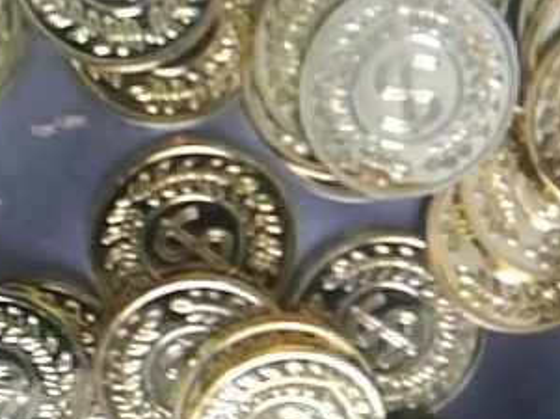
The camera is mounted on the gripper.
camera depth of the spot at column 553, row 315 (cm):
16
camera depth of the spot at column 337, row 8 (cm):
14
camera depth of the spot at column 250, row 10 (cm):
14
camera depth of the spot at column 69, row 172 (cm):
15
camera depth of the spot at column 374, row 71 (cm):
14
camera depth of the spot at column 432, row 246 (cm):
15
